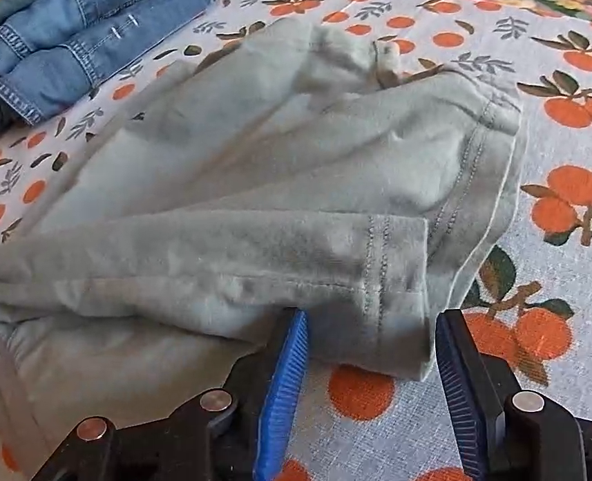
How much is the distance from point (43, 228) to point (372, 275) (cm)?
Approximately 17.0 centimeters
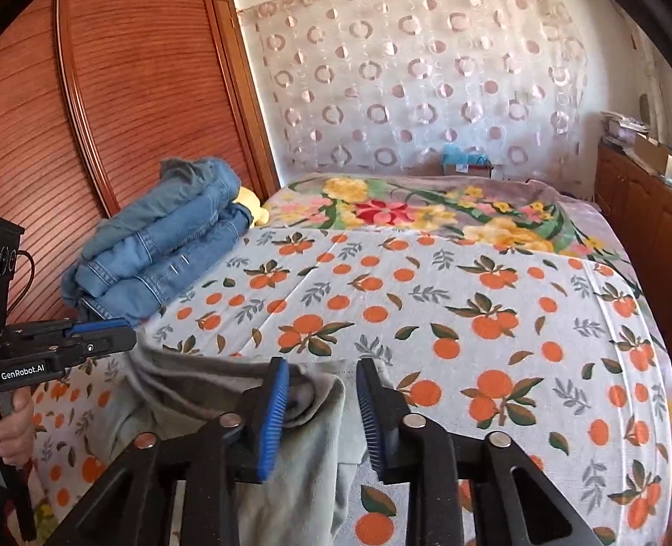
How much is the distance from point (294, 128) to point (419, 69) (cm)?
Approximately 85.7 centimeters
